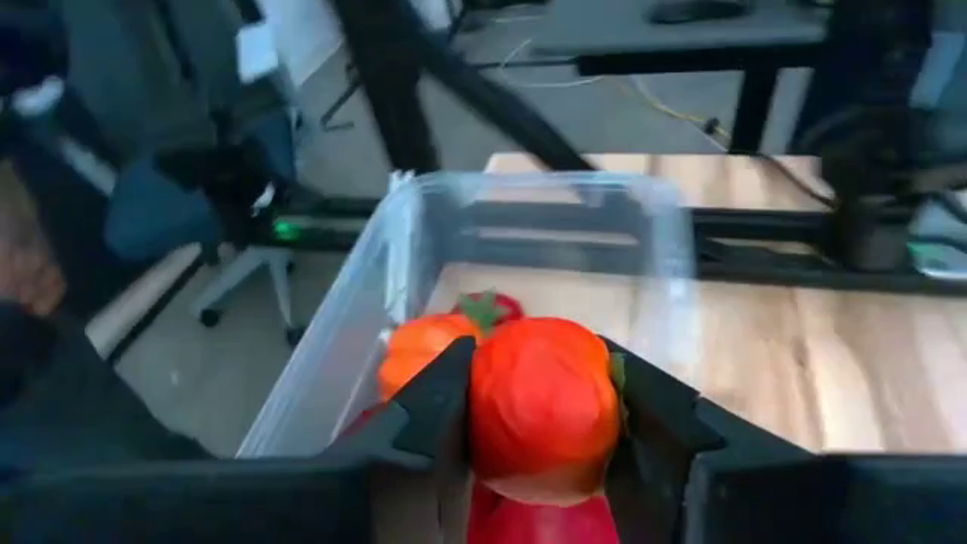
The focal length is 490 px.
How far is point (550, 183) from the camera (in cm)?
31.9
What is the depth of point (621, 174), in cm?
31.1
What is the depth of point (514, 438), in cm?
7.8
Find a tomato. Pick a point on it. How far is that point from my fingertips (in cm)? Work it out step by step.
Where the fingertips would meet: at (540, 356), depth ≈ 10.9 cm
Tomato: at (546, 414), depth ≈ 7.7 cm
Ahead = object depth - fingertip depth = 7.7 - 10.9 = -3.2 cm
Right of the fingertips ≈ -0.2 cm
Down from the fingertips ≈ 0.4 cm
Distance = √(ahead² + right² + down²) = √((-3.2)² + (-0.2)² + 0.4²) = 3.2 cm
